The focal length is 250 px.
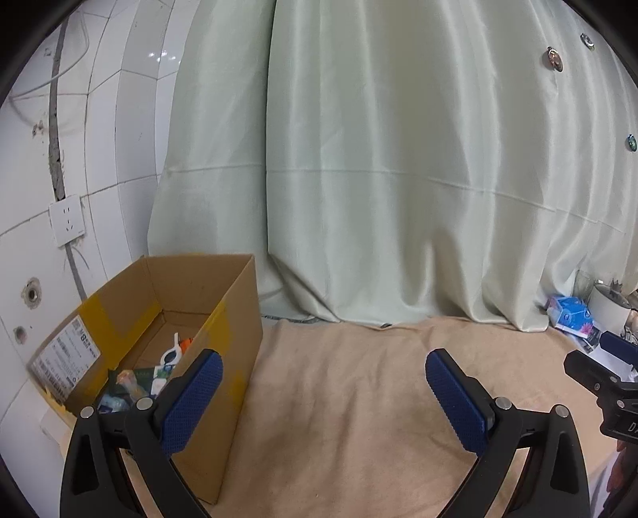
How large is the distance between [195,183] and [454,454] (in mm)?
572

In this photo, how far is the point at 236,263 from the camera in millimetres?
396

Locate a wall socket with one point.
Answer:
(66, 219)

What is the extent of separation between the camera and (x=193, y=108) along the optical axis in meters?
0.27

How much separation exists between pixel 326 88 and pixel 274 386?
1.583ft

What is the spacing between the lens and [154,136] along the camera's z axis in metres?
0.40

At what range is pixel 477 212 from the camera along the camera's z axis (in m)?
0.35

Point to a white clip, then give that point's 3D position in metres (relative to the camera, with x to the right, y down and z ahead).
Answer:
[172, 352], at (-0.276, 0.144, 0.377)

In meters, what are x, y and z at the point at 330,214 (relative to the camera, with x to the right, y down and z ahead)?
(0.015, -0.100, 0.397)

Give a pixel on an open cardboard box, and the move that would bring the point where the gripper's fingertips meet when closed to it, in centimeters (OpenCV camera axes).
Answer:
(235, 314), offset (-11.7, 2.0, 18.4)

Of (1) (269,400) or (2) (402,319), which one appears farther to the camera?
(2) (402,319)

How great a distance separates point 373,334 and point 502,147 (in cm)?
44.1

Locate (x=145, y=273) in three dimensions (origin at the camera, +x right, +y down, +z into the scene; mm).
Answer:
(-358, -3, 403)

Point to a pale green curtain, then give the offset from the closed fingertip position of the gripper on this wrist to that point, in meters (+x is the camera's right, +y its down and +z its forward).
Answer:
(379, 179), offset (0.094, -0.192, 0.244)

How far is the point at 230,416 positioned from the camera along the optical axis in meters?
0.28

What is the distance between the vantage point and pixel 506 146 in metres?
0.29

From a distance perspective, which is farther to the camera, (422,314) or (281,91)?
(422,314)

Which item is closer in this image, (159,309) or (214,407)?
(214,407)

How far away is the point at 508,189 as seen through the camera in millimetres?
329

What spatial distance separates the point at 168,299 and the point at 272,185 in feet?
1.02

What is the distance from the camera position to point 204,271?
1.322 ft

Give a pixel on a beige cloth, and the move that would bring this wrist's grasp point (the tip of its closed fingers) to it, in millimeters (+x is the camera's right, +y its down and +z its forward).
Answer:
(342,383), offset (36, 150, 258)
